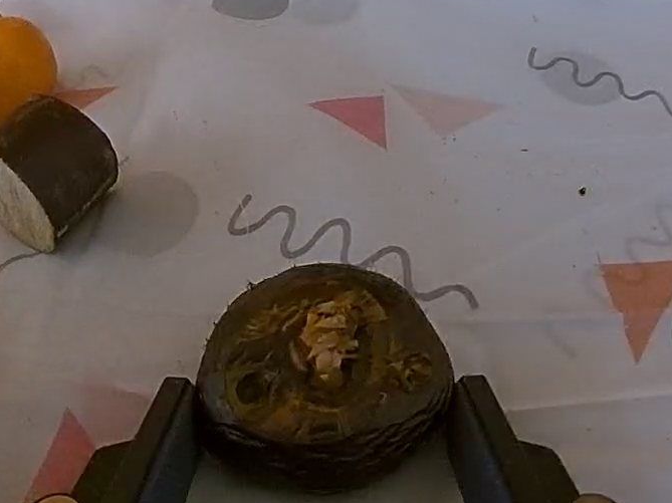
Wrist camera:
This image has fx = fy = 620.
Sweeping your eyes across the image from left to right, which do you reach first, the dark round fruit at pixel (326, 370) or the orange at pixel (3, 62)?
the orange
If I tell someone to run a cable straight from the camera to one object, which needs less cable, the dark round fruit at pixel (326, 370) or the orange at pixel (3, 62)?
the dark round fruit
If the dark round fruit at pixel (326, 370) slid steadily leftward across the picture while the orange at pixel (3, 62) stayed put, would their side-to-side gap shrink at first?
yes
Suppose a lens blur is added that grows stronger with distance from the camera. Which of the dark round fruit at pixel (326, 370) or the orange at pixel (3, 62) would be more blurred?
the orange
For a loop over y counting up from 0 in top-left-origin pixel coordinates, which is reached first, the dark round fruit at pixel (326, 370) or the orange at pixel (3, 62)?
the orange
